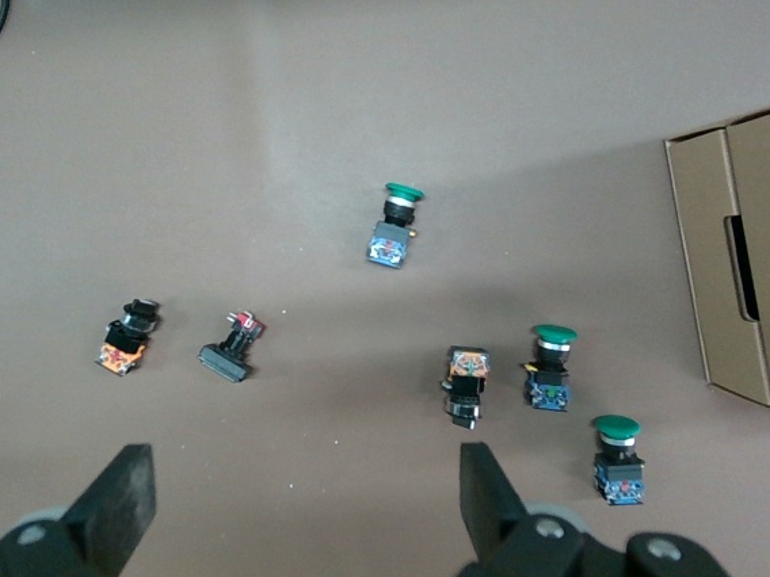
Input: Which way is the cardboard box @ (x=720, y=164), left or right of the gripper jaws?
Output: right
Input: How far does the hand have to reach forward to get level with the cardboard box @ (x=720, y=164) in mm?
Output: 274
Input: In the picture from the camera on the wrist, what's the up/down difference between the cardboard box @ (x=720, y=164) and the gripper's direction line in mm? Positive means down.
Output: -114
